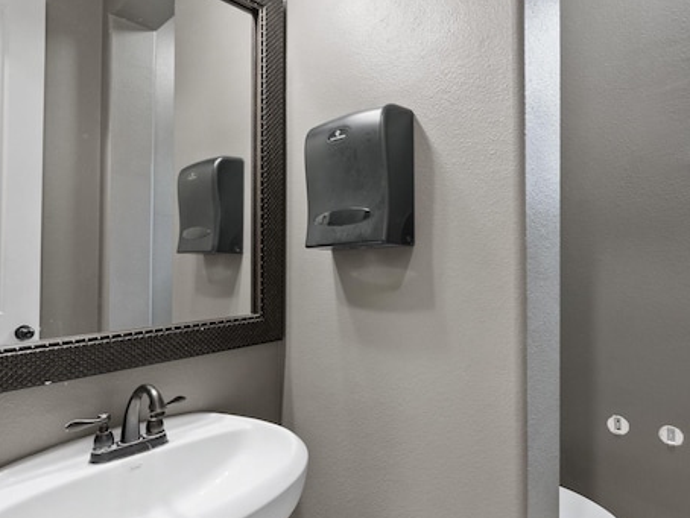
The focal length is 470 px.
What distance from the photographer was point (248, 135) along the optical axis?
135cm

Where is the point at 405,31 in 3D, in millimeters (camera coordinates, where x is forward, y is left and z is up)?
(1142, -144, 544)

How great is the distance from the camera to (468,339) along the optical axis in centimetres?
101

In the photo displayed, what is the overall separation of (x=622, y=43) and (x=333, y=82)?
4.00 ft

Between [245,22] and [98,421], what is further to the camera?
[245,22]

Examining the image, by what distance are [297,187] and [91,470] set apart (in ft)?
2.81

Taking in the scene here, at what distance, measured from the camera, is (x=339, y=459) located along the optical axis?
4.11 feet

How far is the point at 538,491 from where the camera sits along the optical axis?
3.15 ft

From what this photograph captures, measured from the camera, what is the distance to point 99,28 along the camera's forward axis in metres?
1.10

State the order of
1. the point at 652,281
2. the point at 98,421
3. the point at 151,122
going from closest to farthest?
the point at 98,421, the point at 151,122, the point at 652,281

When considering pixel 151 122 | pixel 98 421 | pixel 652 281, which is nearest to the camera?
pixel 98 421

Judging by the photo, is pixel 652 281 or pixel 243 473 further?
pixel 652 281

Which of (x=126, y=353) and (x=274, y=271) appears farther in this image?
(x=274, y=271)

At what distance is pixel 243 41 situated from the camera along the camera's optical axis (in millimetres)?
1349

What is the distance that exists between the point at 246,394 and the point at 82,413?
430 millimetres

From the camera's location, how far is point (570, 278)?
1.88m

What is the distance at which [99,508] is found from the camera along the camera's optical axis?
90cm

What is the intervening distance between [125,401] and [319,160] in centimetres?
73

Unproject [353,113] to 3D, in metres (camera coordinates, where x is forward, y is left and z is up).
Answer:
(1.17, -0.02, 0.36)

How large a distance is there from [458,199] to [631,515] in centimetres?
152

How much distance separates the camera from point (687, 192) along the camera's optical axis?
1.62 m

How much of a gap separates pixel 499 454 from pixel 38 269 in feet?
3.42

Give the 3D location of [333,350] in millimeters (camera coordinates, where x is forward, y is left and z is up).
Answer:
(1275, 31, -250)
